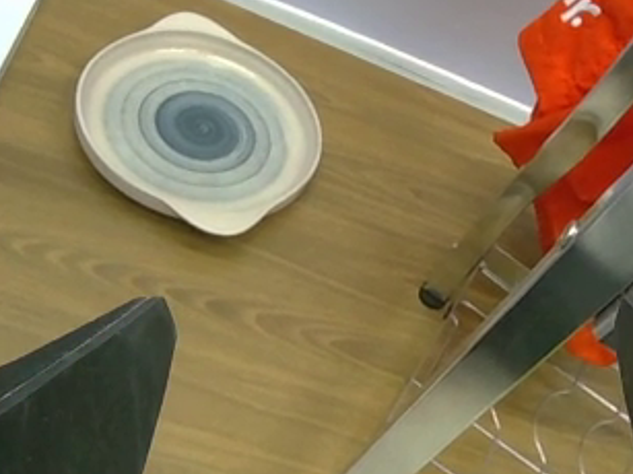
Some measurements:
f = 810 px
Measured across, the round glazed plate near (196,124) comes to eighteen centimetres.
The distance from the camera to the round glazed plate near (196,124) is sixty-three centimetres.
